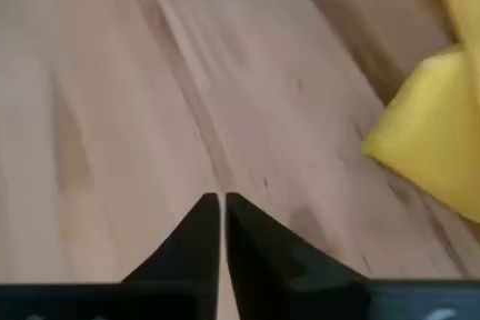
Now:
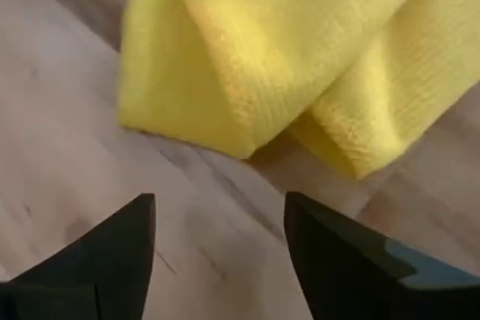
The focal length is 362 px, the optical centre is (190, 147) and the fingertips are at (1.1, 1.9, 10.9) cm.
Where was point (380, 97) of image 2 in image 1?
out of view
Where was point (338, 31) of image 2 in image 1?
out of view
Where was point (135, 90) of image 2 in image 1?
[396, 138]
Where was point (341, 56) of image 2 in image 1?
out of view
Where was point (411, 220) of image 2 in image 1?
out of view
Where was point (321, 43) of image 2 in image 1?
out of view
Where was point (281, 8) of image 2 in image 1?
out of view
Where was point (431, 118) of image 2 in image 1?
out of view
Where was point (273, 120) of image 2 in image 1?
out of view
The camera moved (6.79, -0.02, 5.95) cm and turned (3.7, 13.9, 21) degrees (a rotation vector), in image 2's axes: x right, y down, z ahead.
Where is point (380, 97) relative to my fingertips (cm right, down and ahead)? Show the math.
In image 1: out of view, so can't triangulate
Depth ≈ 10.3 cm
Right of the camera = (x − centre x) × depth / focal length = (380 − 190) × 10.3 / 362 = 5.4 cm
Down from the camera = (y − centre y) × depth / focal length = (97 − 147) × 10.3 / 362 = -1.4 cm
Offset = (right, down, depth) − fingertips = (5.4, -1.4, 10.3) − (1.1, 1.9, 10.9) = (4.3, -3.3, -0.6) cm
Between the fingers? no
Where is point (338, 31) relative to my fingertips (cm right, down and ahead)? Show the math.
In image 1: out of view, so can't triangulate
Depth ≈ 9.4 cm
Right of the camera = (x − centre x) × depth / focal length = (338 − 190) × 9.4 / 362 = 3.8 cm
Down from the camera = (y − centre y) × depth / focal length = (31 − 147) × 9.4 / 362 = -3.0 cm
Offset = (right, down, depth) − fingertips = (3.8, -3.0, 9.4) − (1.1, 1.9, 10.9) = (2.7, -4.9, -1.5) cm
Between the fingers? no
